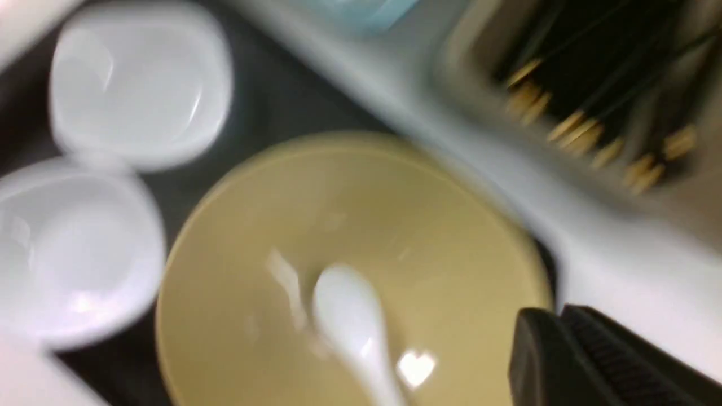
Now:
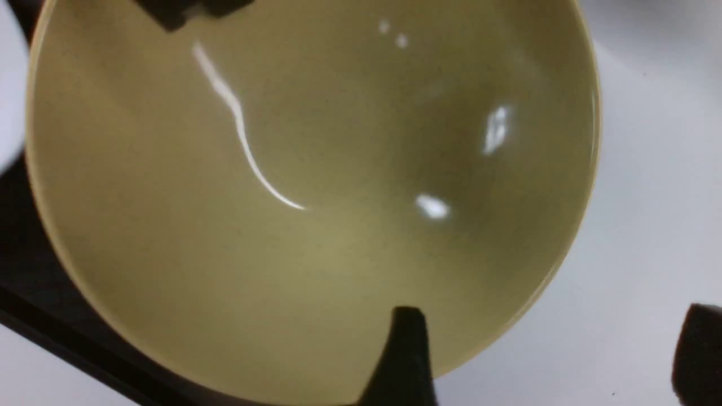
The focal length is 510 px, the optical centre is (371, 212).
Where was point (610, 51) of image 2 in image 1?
[606, 252]
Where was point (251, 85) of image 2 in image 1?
[305, 266]
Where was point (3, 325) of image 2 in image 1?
out of view
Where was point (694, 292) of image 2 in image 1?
out of view
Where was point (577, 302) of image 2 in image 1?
out of view
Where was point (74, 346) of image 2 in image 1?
out of view
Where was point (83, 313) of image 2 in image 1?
out of view
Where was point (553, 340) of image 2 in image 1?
out of view
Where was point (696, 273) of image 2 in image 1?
out of view
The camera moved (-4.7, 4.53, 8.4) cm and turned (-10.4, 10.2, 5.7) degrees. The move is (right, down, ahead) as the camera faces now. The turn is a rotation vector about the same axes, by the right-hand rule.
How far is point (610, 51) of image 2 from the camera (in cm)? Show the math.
Same point in image 1: (606, 252)
Lens distortion: small
Corrected for the turn = (606, 252) rotated by (10.4, -10.2, -5.7) degrees = (502, 142)
Shift in x = 502 − 610 = -108 px
Pixels from centre = 502 − 371 = 131 px
Depth = (focal length × move right − pixels from centre × move ahead) / shift = (510 × (-4.7) − 131 × 8.4) / (-108) = (-2397 − 1100.4) / (-108) = -3497.4 / (-108) = 32.4 cm
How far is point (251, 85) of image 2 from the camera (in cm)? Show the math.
Same point in image 1: (305, 266)
Lens distortion: small
Corrected for the turn = (305, 266) rotated by (10.4, -10.2, -5.7) degrees = (211, 185)
Shift in y = 185 − 85 = 100 px
Pixels from centre = 185 − 212 = -27 px
Depth = (focal length × move down − pixels from centre × move ahead) / shift = (510 × 4.53 − (-27) × 8.4) / 100 = (2310.3 − (-226.8)) / 100 = 2537.1 / 100 = 25.4 cm
